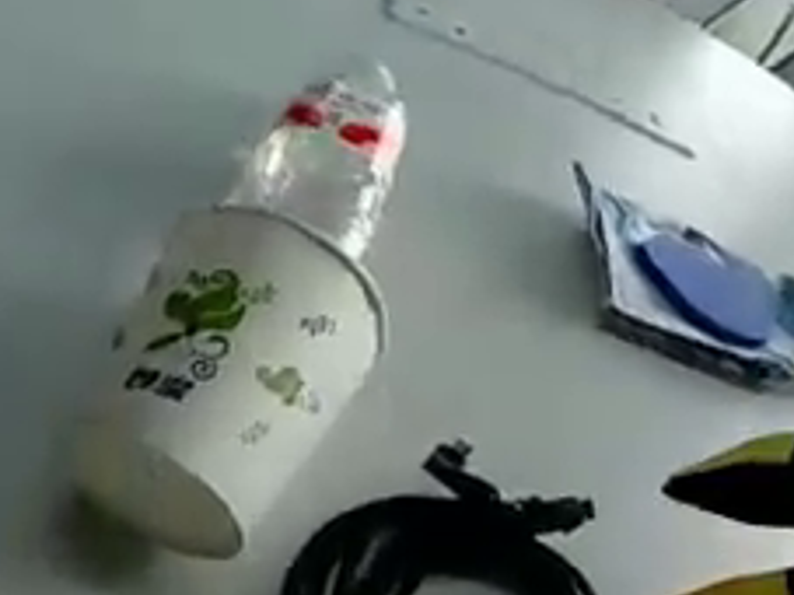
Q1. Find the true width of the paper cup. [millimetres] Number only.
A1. 58

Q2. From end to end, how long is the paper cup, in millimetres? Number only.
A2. 93

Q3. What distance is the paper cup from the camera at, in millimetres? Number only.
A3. 181

